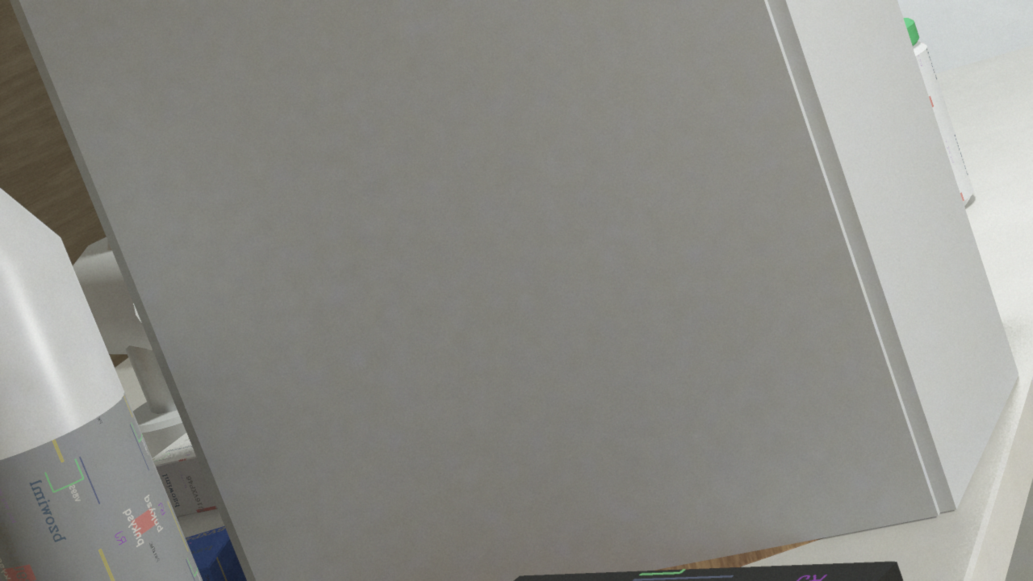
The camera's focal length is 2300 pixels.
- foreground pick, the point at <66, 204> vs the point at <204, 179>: The point at <204, 179>
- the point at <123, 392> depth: 1.06 m
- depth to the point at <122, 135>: 1.08 m
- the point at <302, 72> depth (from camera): 1.03 m
